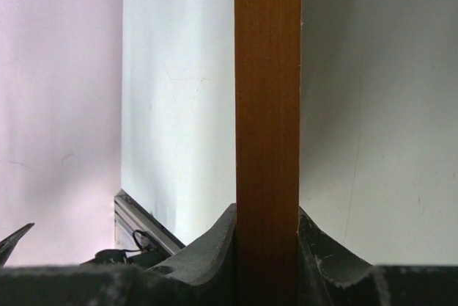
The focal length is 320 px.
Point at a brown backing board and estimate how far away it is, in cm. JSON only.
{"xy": [268, 15], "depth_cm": 9.8}
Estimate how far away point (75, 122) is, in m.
0.768
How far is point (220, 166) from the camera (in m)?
0.489
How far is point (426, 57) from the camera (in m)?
0.255
